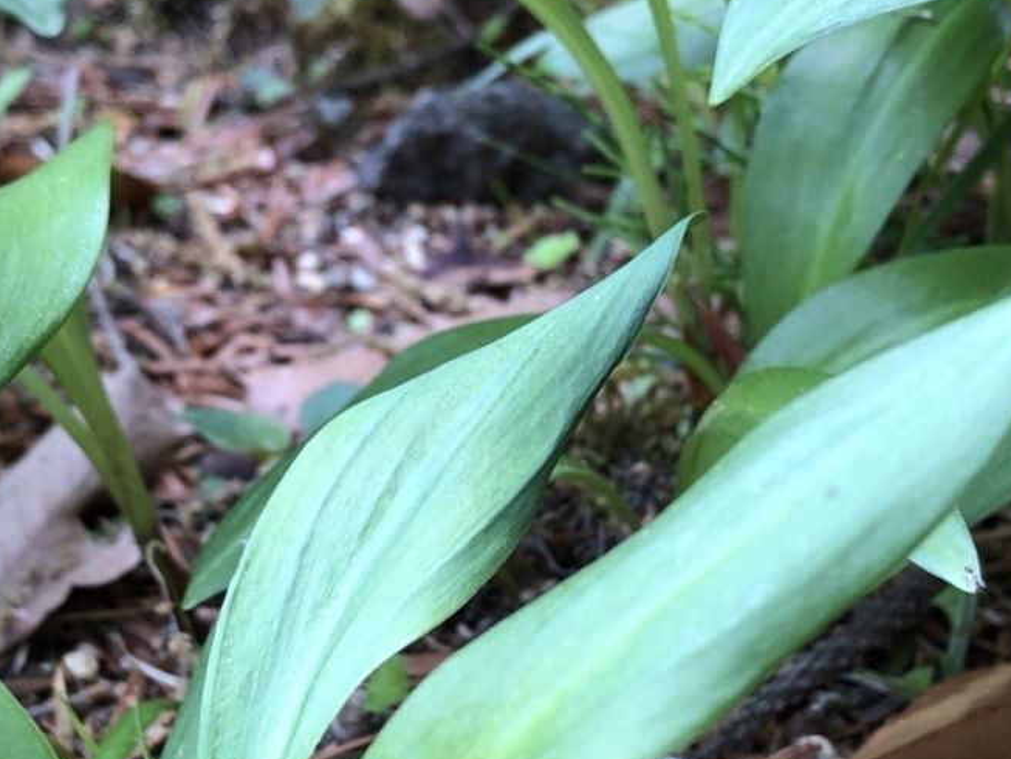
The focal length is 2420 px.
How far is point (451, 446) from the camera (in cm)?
38.3
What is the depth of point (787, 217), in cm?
51.3
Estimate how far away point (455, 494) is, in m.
0.376
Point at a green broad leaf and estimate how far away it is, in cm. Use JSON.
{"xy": [649, 645], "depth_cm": 31.6}
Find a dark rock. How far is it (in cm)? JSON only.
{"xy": [479, 144], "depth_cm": 68.9}
